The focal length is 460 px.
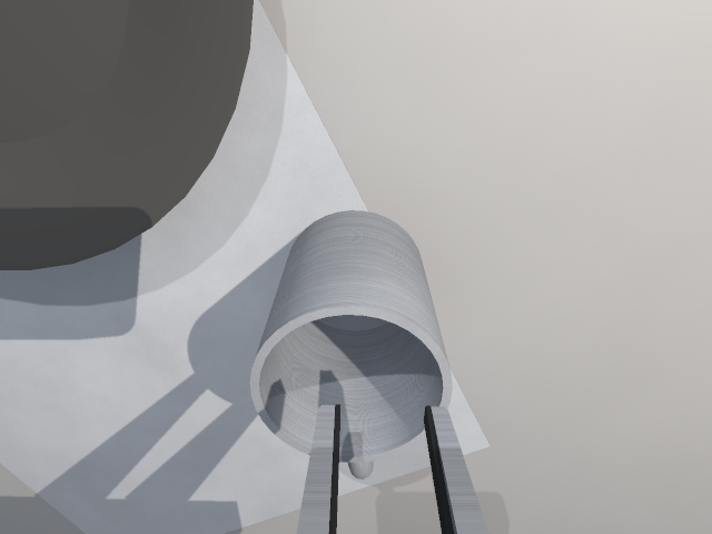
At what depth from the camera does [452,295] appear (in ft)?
0.750

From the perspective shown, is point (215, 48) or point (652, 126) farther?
point (652, 126)

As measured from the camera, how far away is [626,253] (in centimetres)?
21.7

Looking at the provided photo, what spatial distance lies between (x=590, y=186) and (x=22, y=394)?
314 mm

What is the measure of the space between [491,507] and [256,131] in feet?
0.888

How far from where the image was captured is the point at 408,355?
0.197m

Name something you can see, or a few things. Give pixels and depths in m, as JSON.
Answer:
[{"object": "mug", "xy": [352, 347], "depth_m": 0.220}]

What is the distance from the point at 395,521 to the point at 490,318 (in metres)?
0.165

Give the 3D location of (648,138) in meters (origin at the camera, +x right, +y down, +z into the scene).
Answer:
(0.122, -0.054, 0.193)

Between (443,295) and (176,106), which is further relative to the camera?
(443,295)

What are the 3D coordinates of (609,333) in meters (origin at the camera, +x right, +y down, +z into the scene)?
(0.130, 0.034, 0.238)

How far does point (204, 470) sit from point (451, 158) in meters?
0.235

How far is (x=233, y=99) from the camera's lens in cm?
16.4

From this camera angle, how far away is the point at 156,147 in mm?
180

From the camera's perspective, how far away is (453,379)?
25.1 cm

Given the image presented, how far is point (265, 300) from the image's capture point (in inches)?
9.06

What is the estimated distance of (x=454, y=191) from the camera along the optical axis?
8.06 inches

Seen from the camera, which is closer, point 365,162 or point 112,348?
point 365,162
